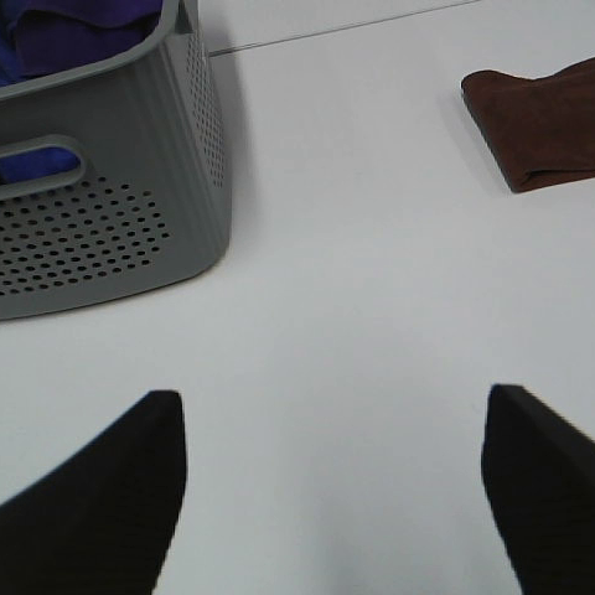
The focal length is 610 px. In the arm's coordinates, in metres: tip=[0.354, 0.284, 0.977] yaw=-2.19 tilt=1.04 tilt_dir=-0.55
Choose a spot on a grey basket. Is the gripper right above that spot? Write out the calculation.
Grey basket: at (124, 237)
Going straight down, the gripper lands: below the image
Error right in the image ≈ -0.158 m
Error up in the image ≈ 0.226 m
Image right, in the arm's axes = (cos(yaw), sin(yaw)) = (cos(-2.19), sin(-2.19)) = (-0.580, -0.814)
Image up, in the arm's axes = (-sin(yaw), cos(yaw)) = (0.814, -0.580)
Move = error right × image right + error up × image up = -0.158 × (-0.580, -0.814) + 0.226 × (0.814, -0.580) = (0.276, -0.002) m
New position = tip + move = (0.354, 0.284) + (0.276, -0.002) = (0.630, 0.282) m
Distance to move = √(0.276² + (-0.002)²) = 0.276 m
Lined up (within 0.02 m)? 0.276 ≥ 0.02, so no
